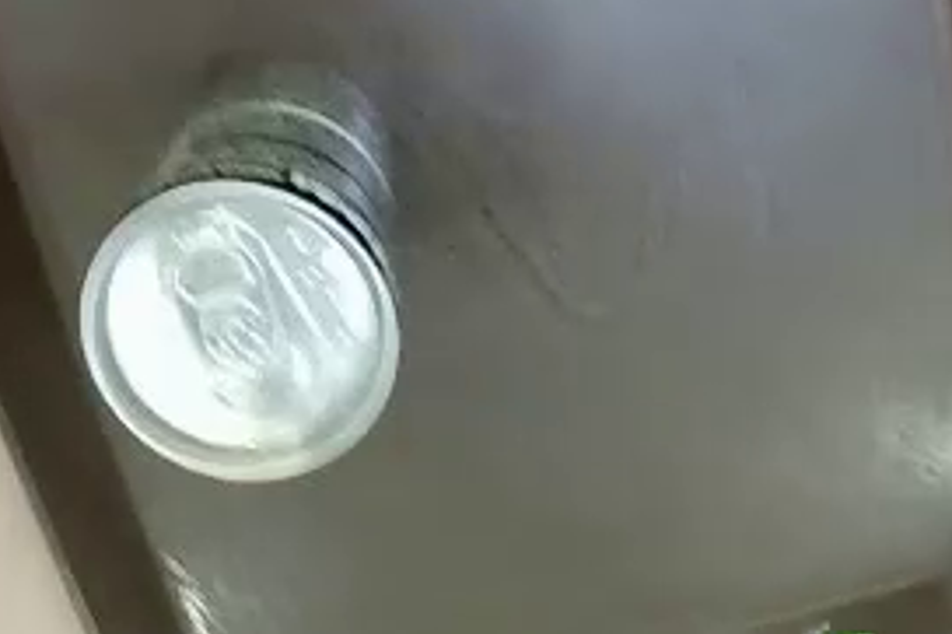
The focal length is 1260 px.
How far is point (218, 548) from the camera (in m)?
0.364
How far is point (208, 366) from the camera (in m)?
0.212
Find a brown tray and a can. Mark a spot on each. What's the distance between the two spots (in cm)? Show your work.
Brown tray: pixel (684, 5), depth ≈ 30.2 cm
Can: pixel (239, 309), depth ≈ 20.8 cm
Offset across the image ≈ 12.8 cm
Depth offset = 30.2 − 20.8 = 9.4 cm
Straight-line distance = √(offset across the image² + depth offset²) = √(12.8² + 9.4²) = 15.9 cm
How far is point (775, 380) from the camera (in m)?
0.345
